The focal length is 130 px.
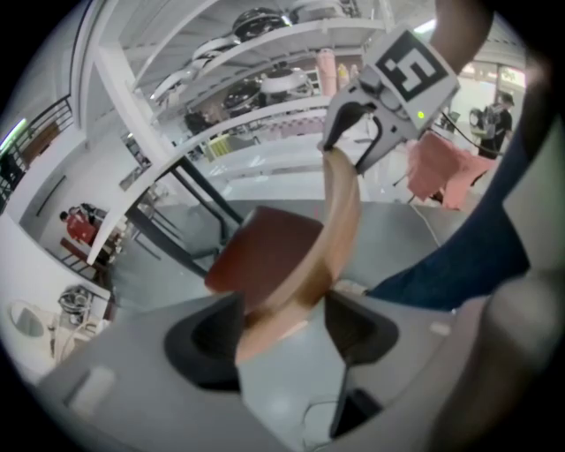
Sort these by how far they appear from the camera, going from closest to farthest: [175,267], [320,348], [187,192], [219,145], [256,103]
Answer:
[320,348], [256,103], [175,267], [187,192], [219,145]

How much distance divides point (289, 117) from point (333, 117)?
1.908 m

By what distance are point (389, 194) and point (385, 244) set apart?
3.060 ft

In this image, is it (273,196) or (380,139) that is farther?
(273,196)

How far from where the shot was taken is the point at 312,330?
0.551 metres

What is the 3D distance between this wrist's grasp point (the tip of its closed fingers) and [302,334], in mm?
659

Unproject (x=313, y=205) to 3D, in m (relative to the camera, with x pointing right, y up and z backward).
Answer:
(0.261, 0.182, -1.100)

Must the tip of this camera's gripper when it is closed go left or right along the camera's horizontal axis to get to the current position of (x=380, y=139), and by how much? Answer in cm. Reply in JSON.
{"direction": "right", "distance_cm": 11.7}

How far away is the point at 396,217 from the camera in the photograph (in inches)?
32.45

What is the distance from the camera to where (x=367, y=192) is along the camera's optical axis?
1158mm

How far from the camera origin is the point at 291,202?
1185 mm

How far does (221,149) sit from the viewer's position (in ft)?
5.943

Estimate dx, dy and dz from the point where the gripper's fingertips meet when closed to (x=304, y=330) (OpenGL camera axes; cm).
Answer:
(9.7, -46.6, -45.0)

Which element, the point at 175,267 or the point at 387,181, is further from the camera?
the point at 387,181

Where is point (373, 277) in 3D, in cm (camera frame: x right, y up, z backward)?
(52.6, -29.6, -65.5)

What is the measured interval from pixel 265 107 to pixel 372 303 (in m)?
1.105

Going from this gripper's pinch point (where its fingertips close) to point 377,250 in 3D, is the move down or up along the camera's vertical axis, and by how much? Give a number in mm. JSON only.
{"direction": "down", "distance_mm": 98}

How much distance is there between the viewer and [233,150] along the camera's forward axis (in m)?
1.876

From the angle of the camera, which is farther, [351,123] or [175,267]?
[175,267]

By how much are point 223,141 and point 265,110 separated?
1.495m

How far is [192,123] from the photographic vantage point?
112.1 centimetres

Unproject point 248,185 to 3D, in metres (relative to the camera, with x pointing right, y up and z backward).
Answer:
(-0.463, 0.550, -1.711)

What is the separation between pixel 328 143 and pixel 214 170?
144.2cm

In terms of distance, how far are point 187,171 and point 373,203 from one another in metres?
1.269

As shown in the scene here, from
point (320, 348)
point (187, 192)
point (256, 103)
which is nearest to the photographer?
point (320, 348)

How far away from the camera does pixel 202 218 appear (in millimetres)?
1356

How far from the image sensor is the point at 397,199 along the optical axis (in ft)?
4.009
